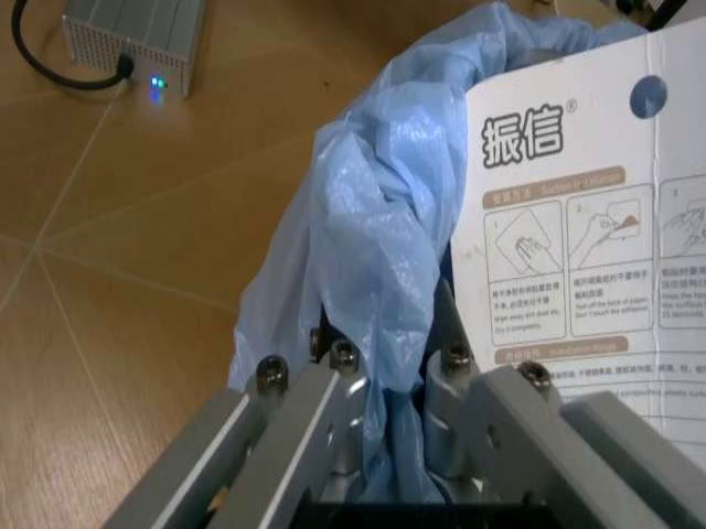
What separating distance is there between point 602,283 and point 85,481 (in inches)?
15.02

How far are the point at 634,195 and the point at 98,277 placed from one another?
425 mm

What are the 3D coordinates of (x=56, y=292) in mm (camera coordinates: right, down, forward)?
(-282, 20, 340)

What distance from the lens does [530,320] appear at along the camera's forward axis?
111 millimetres

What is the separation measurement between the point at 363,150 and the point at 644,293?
0.282 ft

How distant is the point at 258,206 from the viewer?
464mm

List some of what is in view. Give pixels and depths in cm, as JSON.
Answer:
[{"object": "printed packet", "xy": [585, 209], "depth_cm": 10.3}]

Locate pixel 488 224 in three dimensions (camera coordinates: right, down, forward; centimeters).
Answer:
(4.3, -1.0, 11.2)

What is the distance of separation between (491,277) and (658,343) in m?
0.047

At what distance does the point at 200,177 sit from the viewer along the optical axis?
447 millimetres

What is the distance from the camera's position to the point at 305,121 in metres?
0.553

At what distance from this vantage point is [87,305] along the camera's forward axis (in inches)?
13.64

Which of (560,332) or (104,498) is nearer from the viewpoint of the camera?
(560,332)

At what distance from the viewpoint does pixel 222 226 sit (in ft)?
1.420

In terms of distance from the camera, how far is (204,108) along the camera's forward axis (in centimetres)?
49.0

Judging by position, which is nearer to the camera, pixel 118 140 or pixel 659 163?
pixel 659 163

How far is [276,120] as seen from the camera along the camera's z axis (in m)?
0.531

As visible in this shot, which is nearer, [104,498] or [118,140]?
[104,498]
